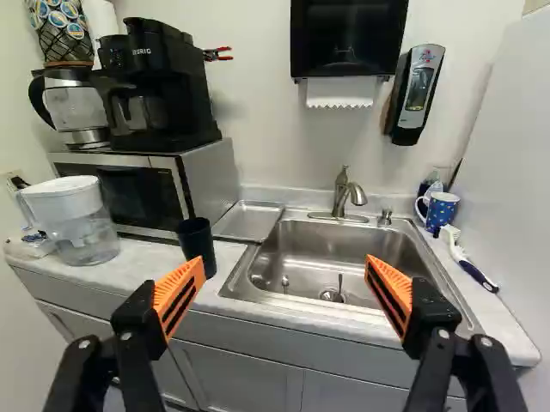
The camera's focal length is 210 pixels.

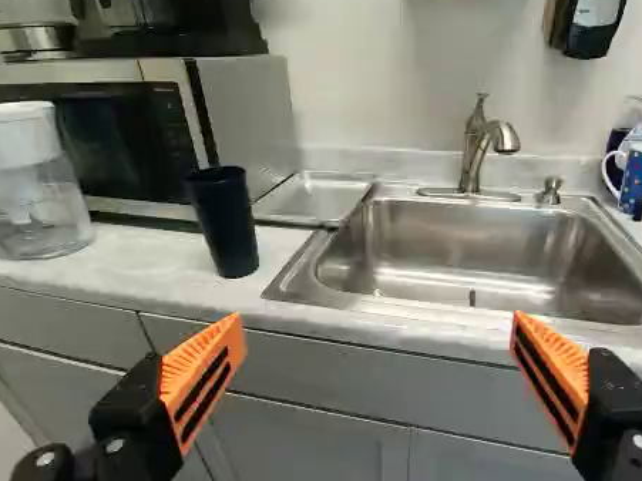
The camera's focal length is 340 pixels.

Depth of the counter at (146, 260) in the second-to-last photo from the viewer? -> 66.3 cm
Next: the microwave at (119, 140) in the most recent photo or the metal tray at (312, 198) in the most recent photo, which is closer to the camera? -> the microwave
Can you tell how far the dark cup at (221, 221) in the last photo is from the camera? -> 53.8 cm
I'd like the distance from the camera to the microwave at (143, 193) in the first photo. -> 65.0 cm
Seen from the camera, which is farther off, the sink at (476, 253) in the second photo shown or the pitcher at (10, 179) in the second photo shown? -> the sink
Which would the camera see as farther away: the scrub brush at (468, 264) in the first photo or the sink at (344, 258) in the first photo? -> the sink
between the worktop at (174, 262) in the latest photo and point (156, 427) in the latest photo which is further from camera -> the worktop at (174, 262) in the latest photo
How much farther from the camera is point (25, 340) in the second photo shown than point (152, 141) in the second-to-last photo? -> 15.1 cm
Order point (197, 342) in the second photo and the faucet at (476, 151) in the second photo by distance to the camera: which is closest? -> point (197, 342) in the second photo
